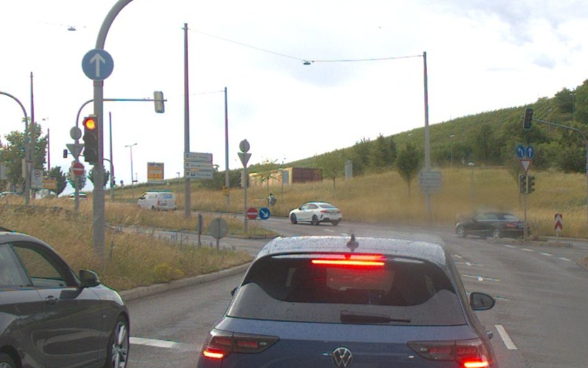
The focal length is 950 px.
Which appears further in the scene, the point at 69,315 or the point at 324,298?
the point at 69,315

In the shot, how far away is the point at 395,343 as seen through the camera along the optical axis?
4.78 m

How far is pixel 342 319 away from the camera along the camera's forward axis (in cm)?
489

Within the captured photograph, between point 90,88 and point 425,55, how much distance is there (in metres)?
51.9

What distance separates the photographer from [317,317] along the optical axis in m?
4.87

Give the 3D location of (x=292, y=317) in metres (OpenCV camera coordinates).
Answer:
(-0.01, 0.65, 4.90)

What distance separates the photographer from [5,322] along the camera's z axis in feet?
21.6

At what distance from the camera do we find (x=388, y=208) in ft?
248

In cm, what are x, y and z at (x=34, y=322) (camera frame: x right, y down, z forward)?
(-188, 96, 702)

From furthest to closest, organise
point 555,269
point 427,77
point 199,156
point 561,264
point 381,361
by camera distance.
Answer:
1. point 427,77
2. point 199,156
3. point 561,264
4. point 555,269
5. point 381,361

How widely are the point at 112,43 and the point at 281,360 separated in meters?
14.4

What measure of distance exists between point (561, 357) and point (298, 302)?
746 cm

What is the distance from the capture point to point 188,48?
59.6m

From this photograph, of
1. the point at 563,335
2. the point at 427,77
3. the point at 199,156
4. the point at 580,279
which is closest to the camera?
the point at 563,335

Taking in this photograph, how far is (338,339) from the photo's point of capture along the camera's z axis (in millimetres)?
4882

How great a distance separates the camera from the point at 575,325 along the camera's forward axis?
15.3 meters

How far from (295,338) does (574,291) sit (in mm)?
18138

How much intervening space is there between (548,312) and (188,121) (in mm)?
43637

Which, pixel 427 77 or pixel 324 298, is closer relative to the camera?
pixel 324 298

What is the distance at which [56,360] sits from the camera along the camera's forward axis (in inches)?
294

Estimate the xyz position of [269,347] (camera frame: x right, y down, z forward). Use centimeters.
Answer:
(-12, 81, 492)

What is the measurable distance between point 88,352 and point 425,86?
201 feet

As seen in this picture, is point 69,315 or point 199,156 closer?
point 69,315
